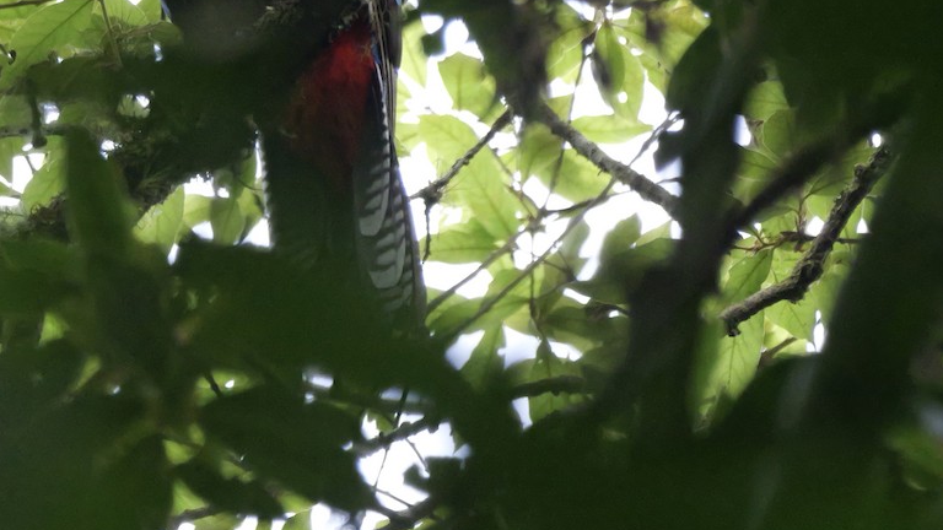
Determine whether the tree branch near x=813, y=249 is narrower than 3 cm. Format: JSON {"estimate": true}
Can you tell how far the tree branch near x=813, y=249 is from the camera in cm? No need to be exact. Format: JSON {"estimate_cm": 107}
